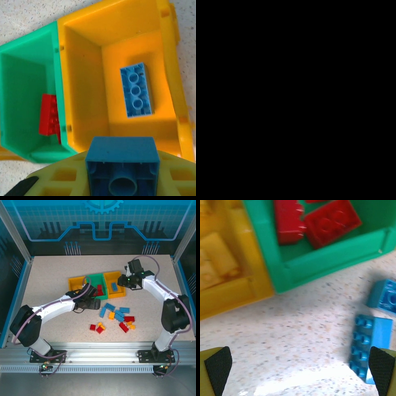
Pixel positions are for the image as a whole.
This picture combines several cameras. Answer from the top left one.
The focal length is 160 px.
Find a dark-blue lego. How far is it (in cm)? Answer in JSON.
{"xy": [122, 157], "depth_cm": 6.7}
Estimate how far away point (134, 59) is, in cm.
22.0
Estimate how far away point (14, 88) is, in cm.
23.5
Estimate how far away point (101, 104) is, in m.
0.222
